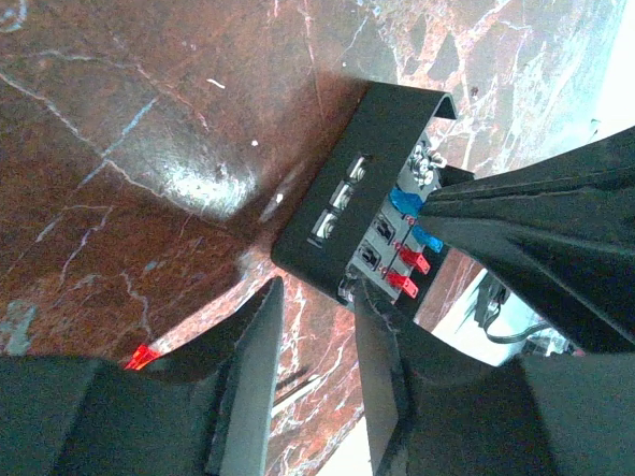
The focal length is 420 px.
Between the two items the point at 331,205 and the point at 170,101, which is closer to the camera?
the point at 170,101

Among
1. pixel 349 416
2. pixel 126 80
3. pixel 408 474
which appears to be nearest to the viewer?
pixel 408 474

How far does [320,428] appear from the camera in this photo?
0.825 feet

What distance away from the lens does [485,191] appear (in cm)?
13.7

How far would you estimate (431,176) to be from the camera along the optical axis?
18.0cm

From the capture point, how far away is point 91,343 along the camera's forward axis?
0.117 meters

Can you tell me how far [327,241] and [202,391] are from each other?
93mm

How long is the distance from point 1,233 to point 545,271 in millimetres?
141

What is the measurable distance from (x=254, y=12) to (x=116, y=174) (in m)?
0.059

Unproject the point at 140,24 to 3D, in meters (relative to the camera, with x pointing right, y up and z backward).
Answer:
(-0.041, 0.050, -0.096)

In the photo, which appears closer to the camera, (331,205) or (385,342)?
(385,342)

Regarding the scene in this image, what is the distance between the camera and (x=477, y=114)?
263 mm

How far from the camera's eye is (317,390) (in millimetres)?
230

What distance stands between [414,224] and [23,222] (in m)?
0.143

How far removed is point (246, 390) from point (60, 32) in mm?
84

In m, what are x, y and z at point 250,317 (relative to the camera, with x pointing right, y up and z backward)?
(-0.016, -0.019, -0.102)

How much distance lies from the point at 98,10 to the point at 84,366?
0.276ft

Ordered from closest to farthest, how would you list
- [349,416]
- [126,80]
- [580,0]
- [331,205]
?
[126,80]
[331,205]
[349,416]
[580,0]

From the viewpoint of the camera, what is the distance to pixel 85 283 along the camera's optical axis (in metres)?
0.109

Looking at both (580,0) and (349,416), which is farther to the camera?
(580,0)

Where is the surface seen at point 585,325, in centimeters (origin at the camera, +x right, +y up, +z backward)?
(8.6, -2.8, -13.4)

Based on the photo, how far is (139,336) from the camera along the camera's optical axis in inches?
5.03

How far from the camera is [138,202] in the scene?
112mm
